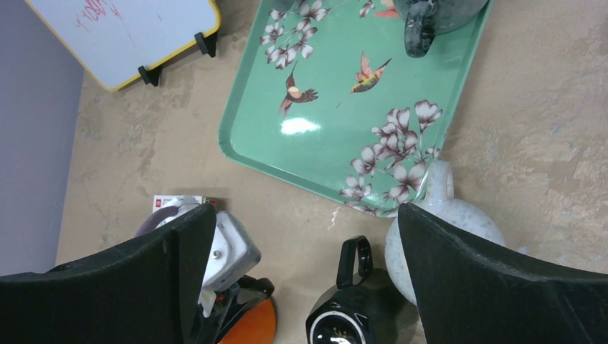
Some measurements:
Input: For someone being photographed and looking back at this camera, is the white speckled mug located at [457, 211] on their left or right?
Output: Left.
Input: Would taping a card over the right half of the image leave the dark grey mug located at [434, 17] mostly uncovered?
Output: No.
